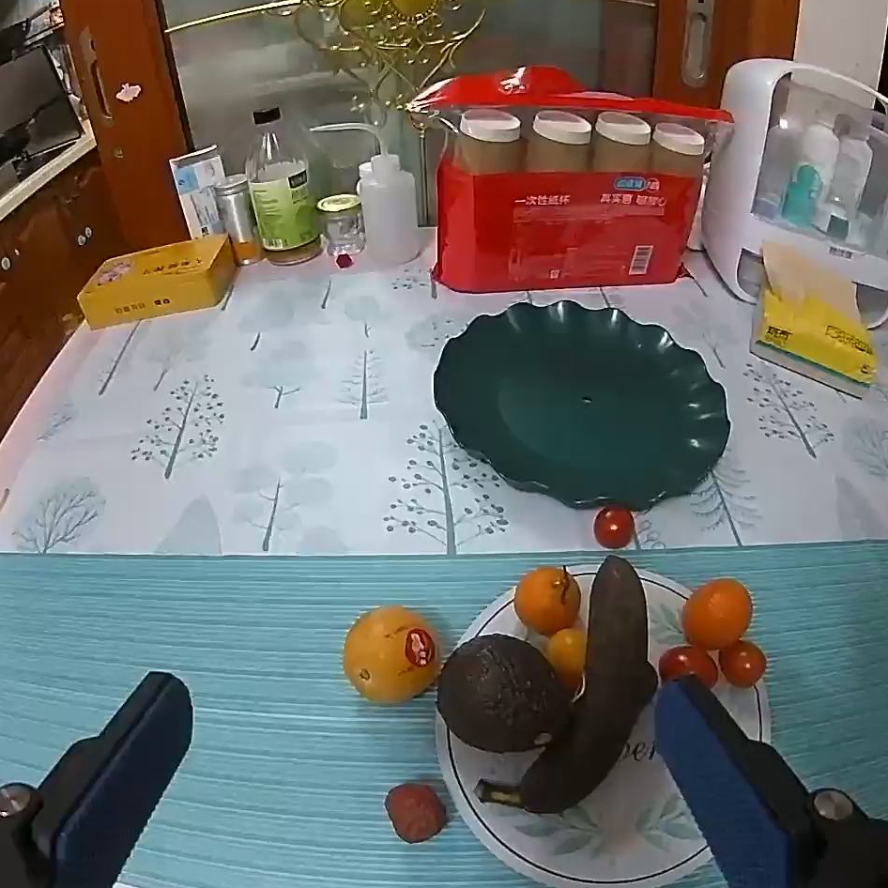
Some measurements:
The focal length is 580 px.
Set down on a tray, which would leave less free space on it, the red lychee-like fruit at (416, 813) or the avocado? The avocado.
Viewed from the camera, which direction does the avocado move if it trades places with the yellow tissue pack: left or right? Right.
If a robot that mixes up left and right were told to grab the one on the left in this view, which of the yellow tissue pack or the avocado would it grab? The yellow tissue pack.
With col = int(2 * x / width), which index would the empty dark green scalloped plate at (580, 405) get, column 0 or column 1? Column 1.
